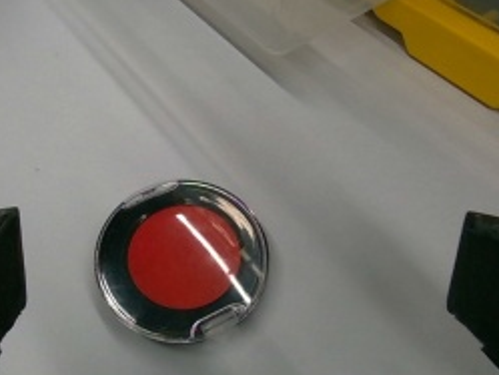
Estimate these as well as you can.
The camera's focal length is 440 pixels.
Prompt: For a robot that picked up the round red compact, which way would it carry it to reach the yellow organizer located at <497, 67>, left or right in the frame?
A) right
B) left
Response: A

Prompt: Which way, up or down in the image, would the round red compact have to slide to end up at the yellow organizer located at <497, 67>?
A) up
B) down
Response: A

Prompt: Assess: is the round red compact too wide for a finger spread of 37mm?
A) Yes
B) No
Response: A

